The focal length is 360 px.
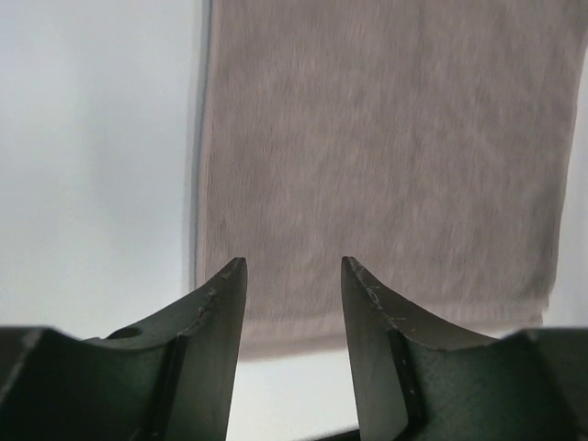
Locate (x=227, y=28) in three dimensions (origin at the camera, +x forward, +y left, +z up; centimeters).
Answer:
(22.8, 4.3, 12.4)

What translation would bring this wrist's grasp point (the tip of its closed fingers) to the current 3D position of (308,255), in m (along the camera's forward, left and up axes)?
(0.115, -0.013, -0.010)

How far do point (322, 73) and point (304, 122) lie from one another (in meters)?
0.038

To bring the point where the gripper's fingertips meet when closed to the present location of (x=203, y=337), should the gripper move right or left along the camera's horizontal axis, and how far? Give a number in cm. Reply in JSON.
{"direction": "left", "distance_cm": 1.9}

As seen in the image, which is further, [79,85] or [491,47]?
[491,47]

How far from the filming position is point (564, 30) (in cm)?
32.7

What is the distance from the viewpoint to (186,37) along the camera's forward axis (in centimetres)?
22.5

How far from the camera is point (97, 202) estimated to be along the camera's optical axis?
21.8 centimetres

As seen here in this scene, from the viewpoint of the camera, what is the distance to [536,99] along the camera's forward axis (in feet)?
1.068

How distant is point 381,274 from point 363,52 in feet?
0.568

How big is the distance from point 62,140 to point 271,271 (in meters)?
0.157

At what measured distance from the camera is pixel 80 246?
0.712 ft

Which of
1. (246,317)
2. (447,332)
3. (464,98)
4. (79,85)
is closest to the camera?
(447,332)

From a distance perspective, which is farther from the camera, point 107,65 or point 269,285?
point 269,285

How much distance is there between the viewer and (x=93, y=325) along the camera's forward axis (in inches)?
8.79

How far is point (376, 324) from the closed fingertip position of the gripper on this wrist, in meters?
0.069

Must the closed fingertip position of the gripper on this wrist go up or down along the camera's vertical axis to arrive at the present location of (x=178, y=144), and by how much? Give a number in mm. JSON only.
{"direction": "up", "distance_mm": 66}

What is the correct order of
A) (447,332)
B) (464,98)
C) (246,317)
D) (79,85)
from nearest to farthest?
(447,332) → (79,85) → (246,317) → (464,98)

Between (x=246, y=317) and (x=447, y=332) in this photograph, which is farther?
(x=246, y=317)

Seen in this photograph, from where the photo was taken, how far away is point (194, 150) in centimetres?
23.5

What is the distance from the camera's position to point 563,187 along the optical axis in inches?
14.00

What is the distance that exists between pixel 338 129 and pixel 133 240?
16.2 cm

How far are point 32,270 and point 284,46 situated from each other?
216mm

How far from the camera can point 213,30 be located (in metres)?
0.227

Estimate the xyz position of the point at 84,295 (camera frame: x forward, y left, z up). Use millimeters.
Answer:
(220, 133, -49)

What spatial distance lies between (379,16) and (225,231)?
19.7 centimetres

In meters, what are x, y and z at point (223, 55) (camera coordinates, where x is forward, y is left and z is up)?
(0.229, 0.046, 0.107)
